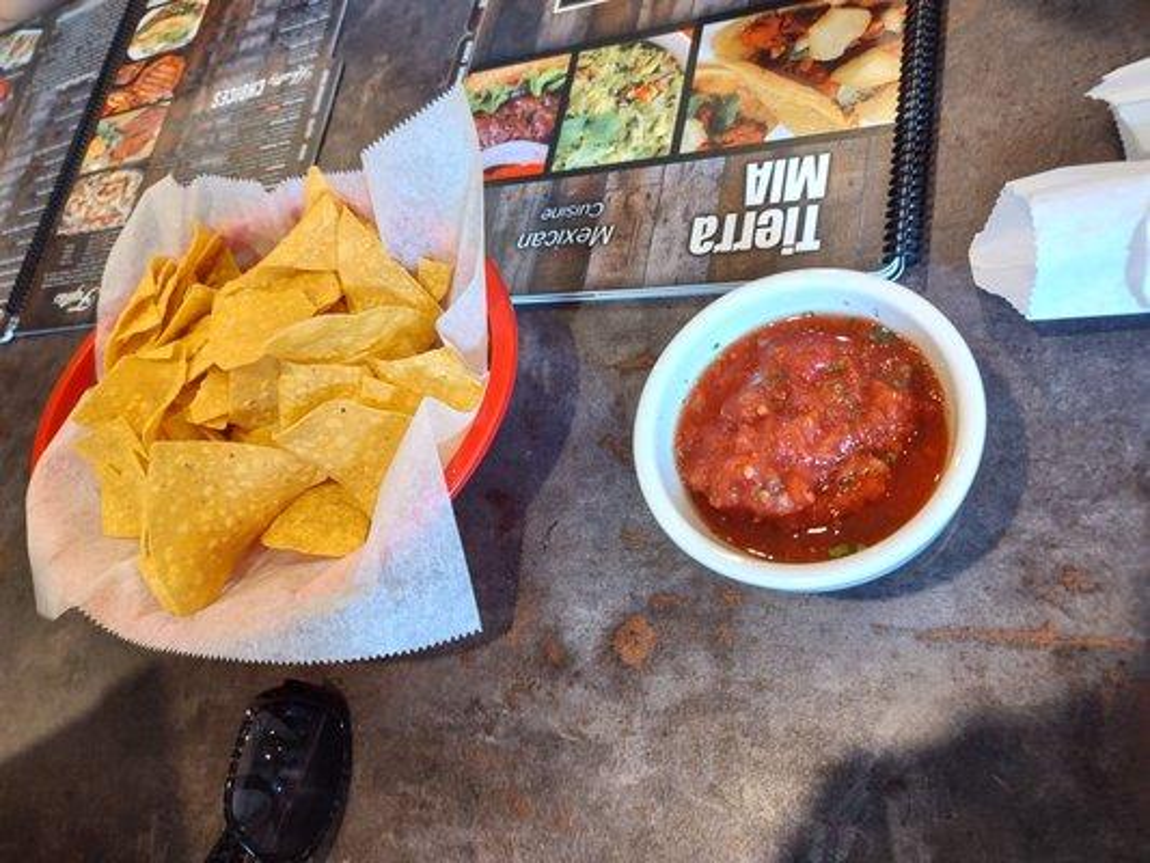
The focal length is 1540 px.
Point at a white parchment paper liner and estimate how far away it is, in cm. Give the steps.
Pixel: (413, 490)
Opposite edges: (210, 654), (456, 89)
Size in the image = sqrt((456 - 210)^2 + (654 - 89)^2) = 616 px
Actual size ≈ 26.2 cm
Distance = focal length * actual size / size in the image = 1540 * 26.2 / 616 = 65.5 cm
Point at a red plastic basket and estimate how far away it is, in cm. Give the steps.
Pixel: (456, 464)
Opposite edges: (46, 404), (512, 382)
Size in the image = sqrt((512 - 46)^2 + (404 - 382)^2) = 467 px
Actual size ≈ 19.6 cm
Distance = focal length * actual size / size in the image = 1540 * 19.6 / 467 = 64.6 cm
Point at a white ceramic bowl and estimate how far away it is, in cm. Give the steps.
Pixel: (773, 309)
Opposite edges: (639, 473), (976, 365)
Size in the image = sqrt((976 - 639)^2 + (473 - 365)^2) = 354 px
Actual size ≈ 13.2 cm
Distance = focal length * actual size / size in the image = 1540 * 13.2 / 354 = 57.4 cm
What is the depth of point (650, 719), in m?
0.606
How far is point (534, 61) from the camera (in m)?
0.782
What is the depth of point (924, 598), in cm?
58.0
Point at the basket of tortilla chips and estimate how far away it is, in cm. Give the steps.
Pixel: (283, 413)
Opposite edges: (149, 646), (460, 102)
Size in the image = sqrt((460 - 149)^2 + (646 - 102)^2) = 627 px
Actual size ≈ 26.8 cm
Distance = focal length * actual size / size in the image = 1540 * 26.8 / 627 = 65.8 cm
